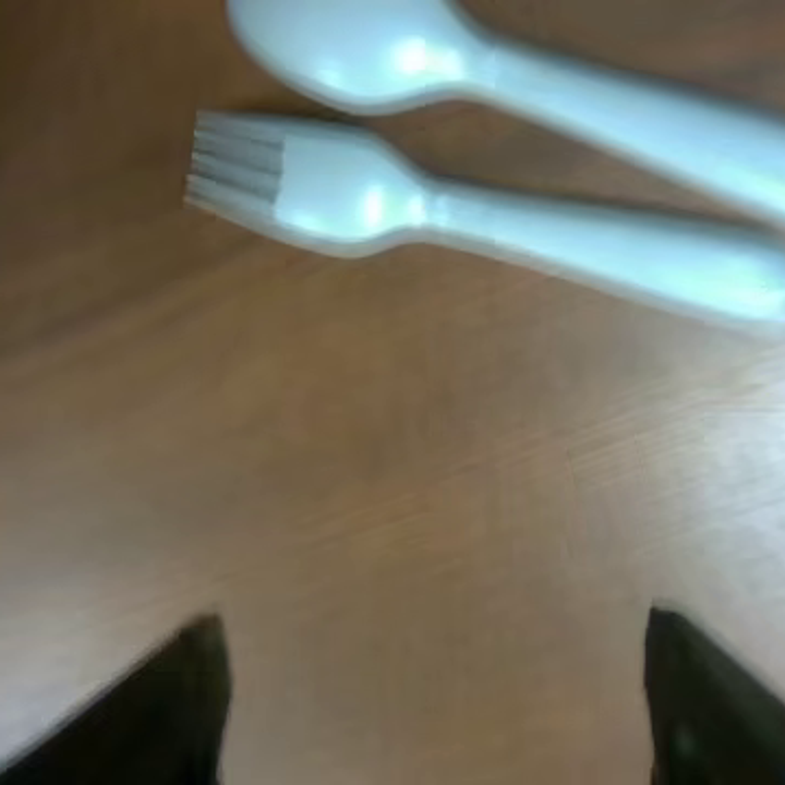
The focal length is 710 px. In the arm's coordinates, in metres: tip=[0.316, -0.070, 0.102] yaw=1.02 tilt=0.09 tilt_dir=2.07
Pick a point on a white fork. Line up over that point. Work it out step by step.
White fork: pixel (302, 177)
Going straight down, the gripper lands at: (403, 386)
Gap right in the picture: about -0.025 m
Gap up in the picture: about 0.055 m
Picture right, in the arm's axes = (cos(yaw), sin(yaw)) = (cos(1.02), sin(1.02)) = (0.523, 0.852)
Picture up, in the arm's axes = (-sin(yaw), cos(yaw)) = (-0.852, 0.523)
Move = gap right * picture right + gap up * picture up = -0.025 * (0.523, 0.852) + 0.055 * (-0.852, 0.523) = (-0.060, 0.007) m
Target = tip + move = (0.316, -0.070) + (-0.060, 0.007) = (0.256, -0.063) m
Length of the move = sqrt((-0.060)^2 + 0.007^2) = 0.060 m
Lined up before moving (within 0.02 m)? 0.060 >= 0.02, so no
